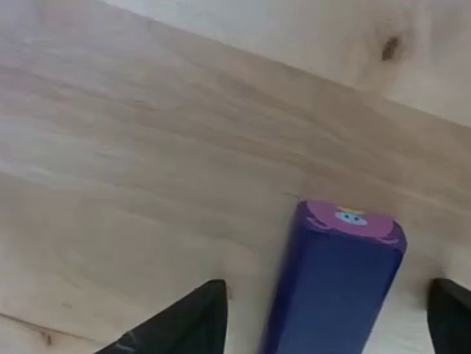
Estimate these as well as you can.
### Quick one: fingertip distance to the blue block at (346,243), in cm?
2.5

